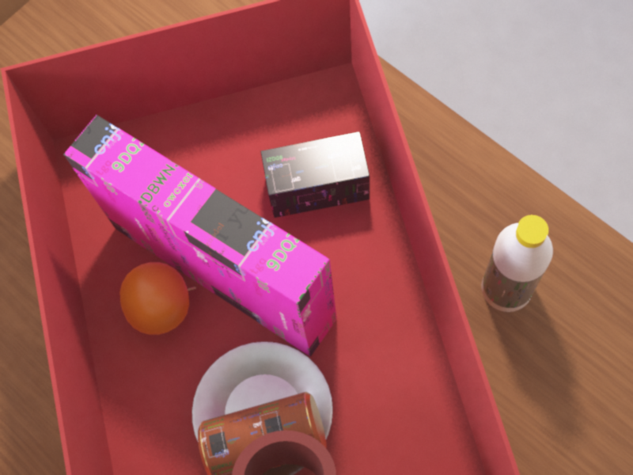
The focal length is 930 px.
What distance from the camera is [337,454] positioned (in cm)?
102.0

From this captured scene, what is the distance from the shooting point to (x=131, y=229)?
106.8 cm

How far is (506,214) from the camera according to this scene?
3.652 ft

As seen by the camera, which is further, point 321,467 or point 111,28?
point 111,28

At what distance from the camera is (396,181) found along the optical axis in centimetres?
108.9

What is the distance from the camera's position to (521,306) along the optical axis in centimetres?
106.4

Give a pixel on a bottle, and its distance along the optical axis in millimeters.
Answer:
(517, 264), 941 millimeters

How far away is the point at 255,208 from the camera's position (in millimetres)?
1130

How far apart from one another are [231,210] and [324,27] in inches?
12.39

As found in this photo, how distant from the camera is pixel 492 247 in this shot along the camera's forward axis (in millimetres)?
1099

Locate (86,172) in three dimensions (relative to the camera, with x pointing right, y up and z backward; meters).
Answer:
(-0.233, 0.066, -0.945)

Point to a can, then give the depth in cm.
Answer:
(253, 425), 94.8 cm

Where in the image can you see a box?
(207, 235)

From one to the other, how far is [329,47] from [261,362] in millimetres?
396

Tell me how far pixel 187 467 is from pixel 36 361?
21.9cm

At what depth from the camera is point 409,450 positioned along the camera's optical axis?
1.017 m

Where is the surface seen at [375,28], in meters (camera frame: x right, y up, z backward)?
(0.135, 0.478, -2.140)

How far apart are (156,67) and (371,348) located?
1.350 ft

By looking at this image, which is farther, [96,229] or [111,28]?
[111,28]

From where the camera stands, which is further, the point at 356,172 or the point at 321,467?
the point at 356,172
